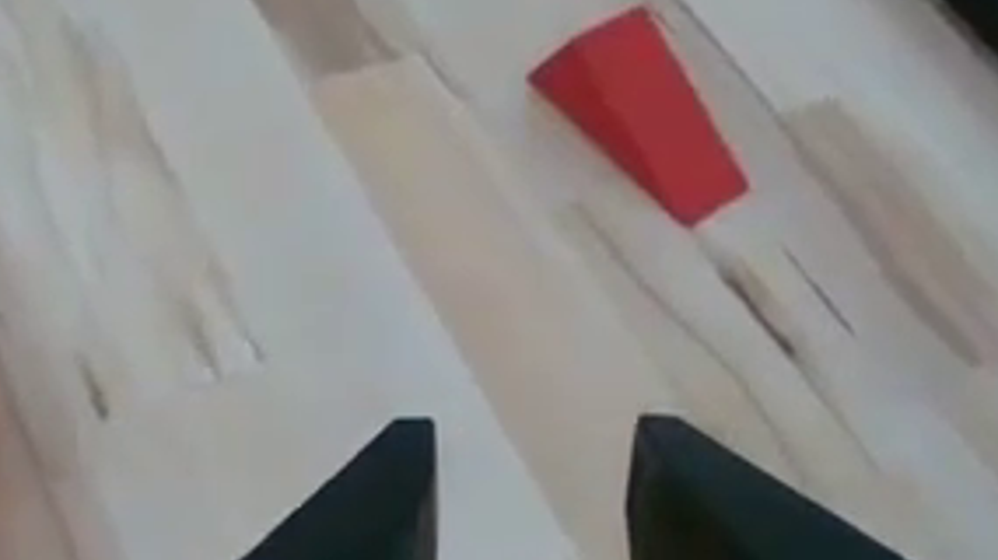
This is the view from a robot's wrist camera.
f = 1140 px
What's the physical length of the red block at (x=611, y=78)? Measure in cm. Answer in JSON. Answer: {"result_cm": 5.9}
